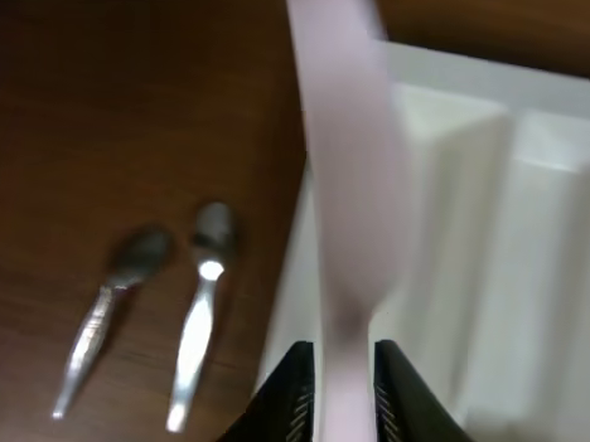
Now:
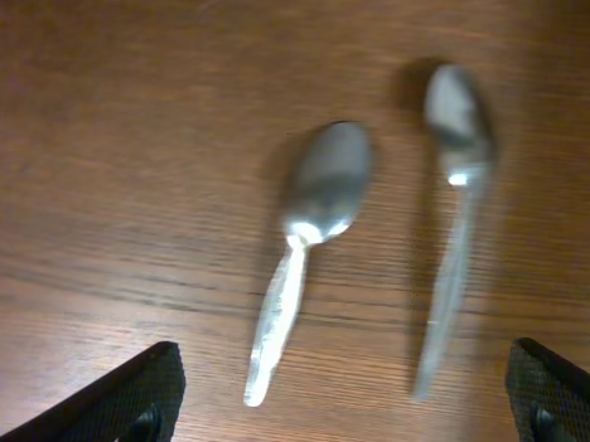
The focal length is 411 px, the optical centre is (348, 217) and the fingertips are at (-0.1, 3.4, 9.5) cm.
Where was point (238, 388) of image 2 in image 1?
[52, 403]
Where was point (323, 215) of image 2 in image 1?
[131, 275]
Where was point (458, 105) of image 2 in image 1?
[219, 227]
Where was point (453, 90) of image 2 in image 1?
[217, 217]
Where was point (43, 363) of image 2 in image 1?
out of view
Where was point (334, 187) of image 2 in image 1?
[143, 261]
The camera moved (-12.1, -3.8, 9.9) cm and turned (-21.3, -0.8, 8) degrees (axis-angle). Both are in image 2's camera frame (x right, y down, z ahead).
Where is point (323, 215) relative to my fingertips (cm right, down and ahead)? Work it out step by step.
Match in image 1: (131, 275)
Lens distortion: small
Corrected for the turn = (131, 275) rotated by (21.3, 0.8, -8) degrees = (137, 150)
Disparity in x = 137 − 323 = -186 px
Pixels from centre = 137 − 348 = -211 px
Depth = (focal length × move right − pixels from centre × move ahead) ÷ disparity = (411 × (-12.1) − (-211) × 9.9) ÷ (-186) = (-4973.1 − (-2088.9)) ÷ (-186) = -2884.2 ÷ (-186) = 15.5 cm
Right of the camera = (x − centre x) × depth ÷ focal length = (323 − 348) × 15.5 ÷ 411 = -0.9 cm
Down from the camera = (y − centre y) × depth ÷ focal length = (215 − 217) × 15.5 ÷ 411 = -0.1 cm
From the fingertips = (right, down, depth) − fingertips = (-0.9, -0.1, 15.5) − (-0.1, 3.4, 9.5) = (-0.8, -3.5, 6.0) cm
Between the fingers? no
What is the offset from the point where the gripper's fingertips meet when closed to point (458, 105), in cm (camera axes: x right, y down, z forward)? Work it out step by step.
Match in image 1: (219, 227)
Lens distortion: small
Corrected for the turn = (219, 227) rotated by (21.3, 0.8, -8) degrees = (210, 88)
Disparity in x = 210 − 458 = -248 px
Pixels from centre = 210 − 348 = -138 px
Depth = (focal length × move right − pixels from centre × move ahead) ÷ disparity = (411 × (-12.1) − (-138) × 9.9) ÷ (-248) = (-4973.1 − (-1366.2)) ÷ (-248) = -3606.9 ÷ (-248) = 14.5 cm
Right of the camera = (x − centre x) × depth ÷ focal length = (458 − 348) × 14.5 ÷ 411 = 3.9 cm
Down from the camera = (y − centre y) × depth ÷ focal length = (105 − 217) × 14.5 ÷ 411 = -4.0 cm
From the fingertips = (right, down, depth) − fingertips = (3.9, -4.0, 14.5) − (-0.1, 3.4, 9.5) = (4.0, -7.4, 5.0) cm
Between the fingers? no
